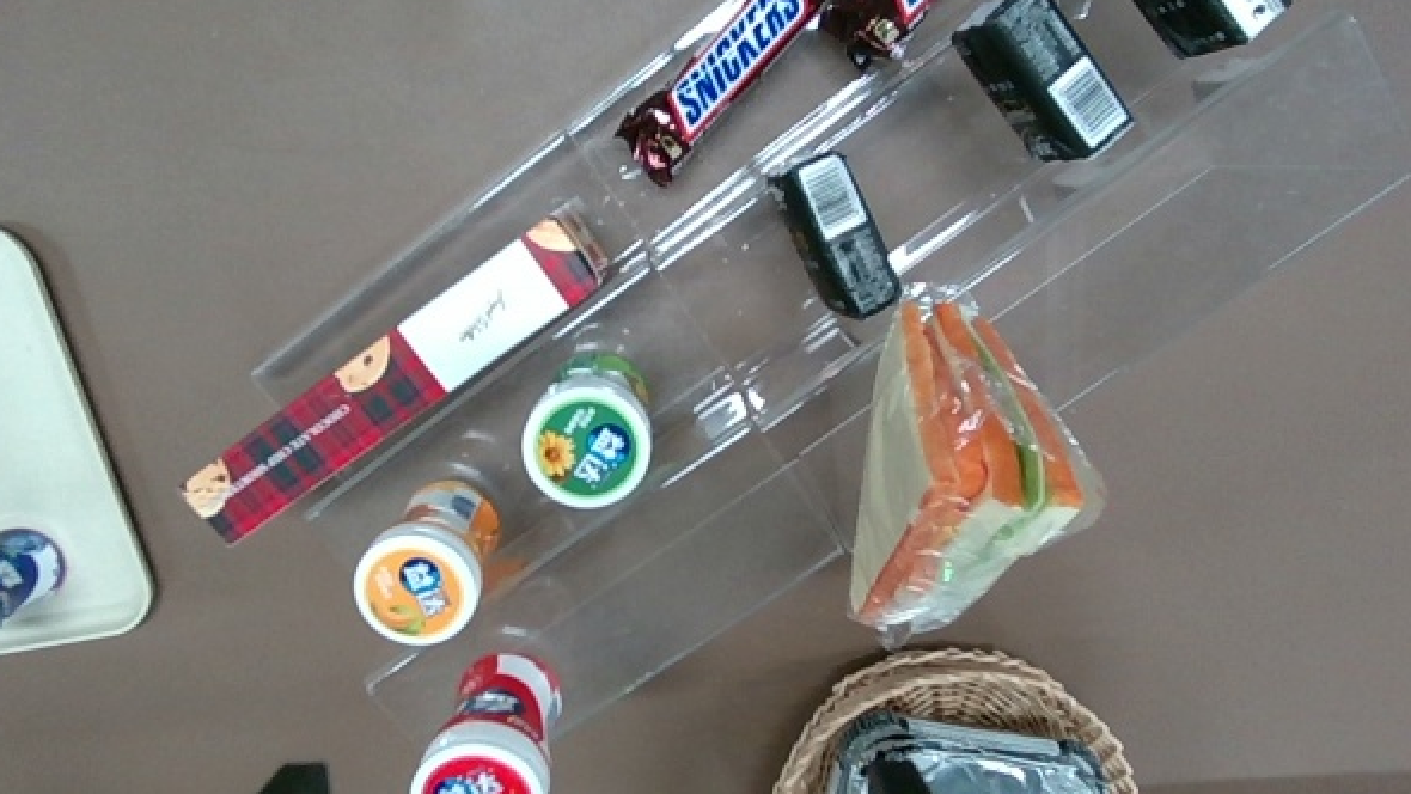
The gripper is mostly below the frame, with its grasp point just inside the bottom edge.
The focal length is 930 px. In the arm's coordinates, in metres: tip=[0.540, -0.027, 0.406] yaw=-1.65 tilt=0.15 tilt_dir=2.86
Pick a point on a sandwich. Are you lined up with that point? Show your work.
Sandwich: pixel (962, 465)
Spot straight below the gripper: (671, 358)
Gap right in the picture ≈ 0.106 m
Gap up in the picture ≈ 0.001 m
Picture right, in the arm's axes = (cos(yaw), sin(yaw)) = (cos(-1.65), sin(-1.65)) = (-0.079, -0.997)
Picture up, in the arm's axes = (-sin(yaw), cos(yaw)) = (0.997, -0.079)
Move = gap right × picture right + gap up × picture up = 0.106 × (-0.079, -0.997) + 0.001 × (0.997, -0.079) = (-0.007, -0.106) m
New position = tip + move = (0.540, -0.027) + (-0.007, -0.106) = (0.533, -0.133) m
Length of the move = √((-0.007)² + (-0.106)²) = 0.106 m
Lined up (within 0.02 m)? 0.106 ≥ 0.02, so no
